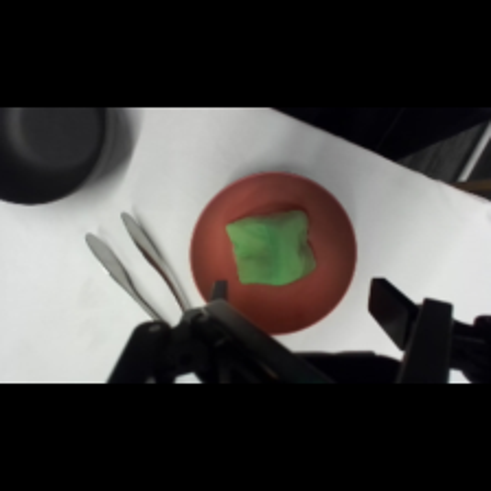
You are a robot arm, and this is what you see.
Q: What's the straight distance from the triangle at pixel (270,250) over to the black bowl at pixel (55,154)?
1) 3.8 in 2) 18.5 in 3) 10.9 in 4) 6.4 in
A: 3)
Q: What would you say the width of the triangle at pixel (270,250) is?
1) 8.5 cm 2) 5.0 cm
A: 1)
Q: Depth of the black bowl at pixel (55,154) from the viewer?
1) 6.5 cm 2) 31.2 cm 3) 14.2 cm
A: 2)
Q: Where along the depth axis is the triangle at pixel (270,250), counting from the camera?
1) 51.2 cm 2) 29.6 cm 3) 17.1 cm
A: 2)
